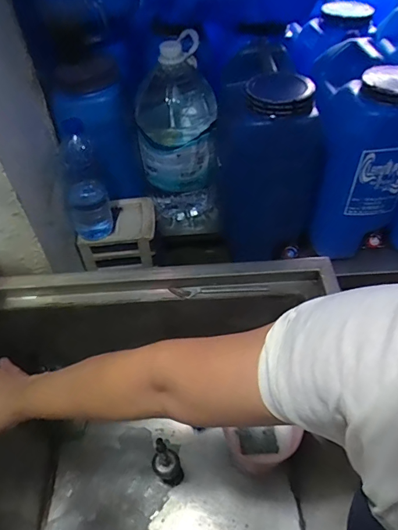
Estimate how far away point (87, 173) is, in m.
0.753
